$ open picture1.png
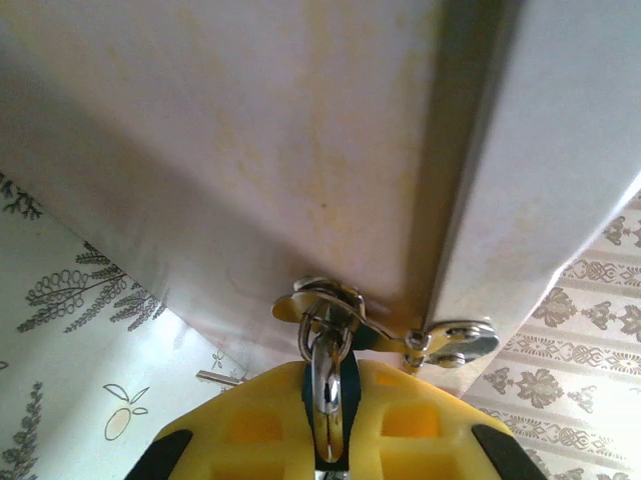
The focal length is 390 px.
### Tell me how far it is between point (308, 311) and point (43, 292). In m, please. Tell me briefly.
Best guess: 0.052 meters.

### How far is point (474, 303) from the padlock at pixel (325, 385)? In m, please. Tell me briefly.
Around 0.031 meters, point to point.

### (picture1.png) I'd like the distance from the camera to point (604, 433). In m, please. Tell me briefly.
Maybe 0.633 meters.

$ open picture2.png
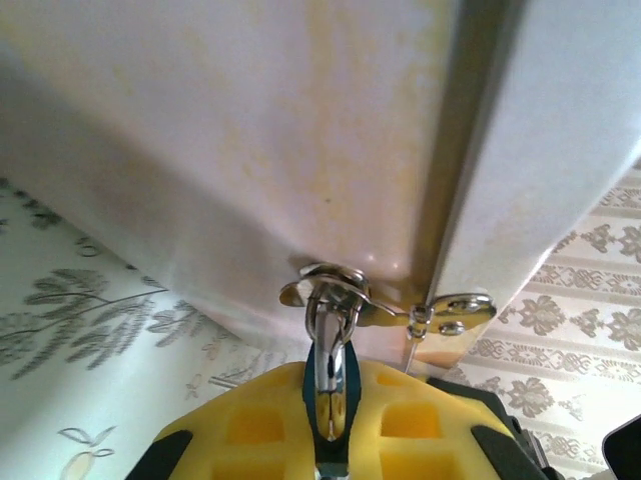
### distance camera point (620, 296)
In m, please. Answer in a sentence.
I'd estimate 0.628 meters.

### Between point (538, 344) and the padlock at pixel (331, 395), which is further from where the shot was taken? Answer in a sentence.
Point (538, 344), it's more distant.

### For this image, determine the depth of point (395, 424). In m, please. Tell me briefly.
About 0.072 meters from the camera.

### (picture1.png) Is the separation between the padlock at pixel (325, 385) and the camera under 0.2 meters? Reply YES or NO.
YES.

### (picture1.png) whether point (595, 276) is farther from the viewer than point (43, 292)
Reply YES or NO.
YES.

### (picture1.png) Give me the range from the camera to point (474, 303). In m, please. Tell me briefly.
Close to 0.071 meters.

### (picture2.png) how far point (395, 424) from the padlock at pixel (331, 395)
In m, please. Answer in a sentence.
The distance is about 0.013 meters.

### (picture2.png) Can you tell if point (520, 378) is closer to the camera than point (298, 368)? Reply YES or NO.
NO.

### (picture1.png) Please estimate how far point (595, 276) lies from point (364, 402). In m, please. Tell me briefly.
Roughly 0.717 meters in a straight line.

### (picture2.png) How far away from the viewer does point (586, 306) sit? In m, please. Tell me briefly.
Estimated at 0.639 meters.

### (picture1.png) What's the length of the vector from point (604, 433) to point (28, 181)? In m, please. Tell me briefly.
Somewhere around 0.830 meters.

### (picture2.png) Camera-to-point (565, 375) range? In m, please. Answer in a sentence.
I'd say 0.644 meters.

